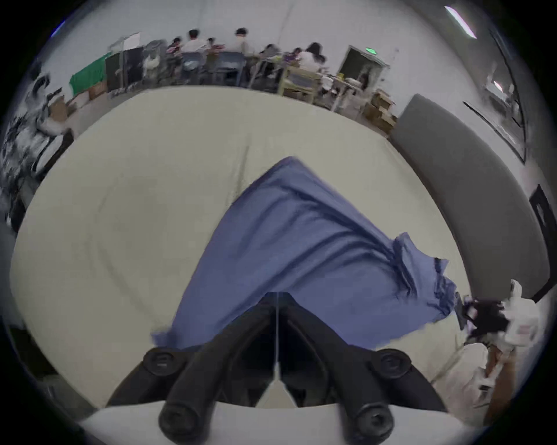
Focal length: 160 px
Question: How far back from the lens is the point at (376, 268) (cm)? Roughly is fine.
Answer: about 30 cm

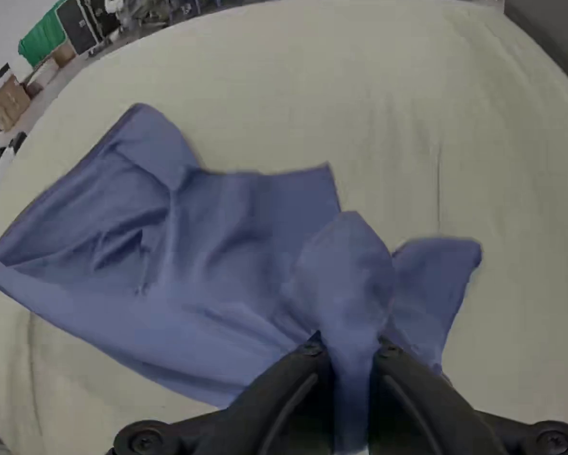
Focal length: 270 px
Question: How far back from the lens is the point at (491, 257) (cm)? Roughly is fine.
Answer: about 20 cm

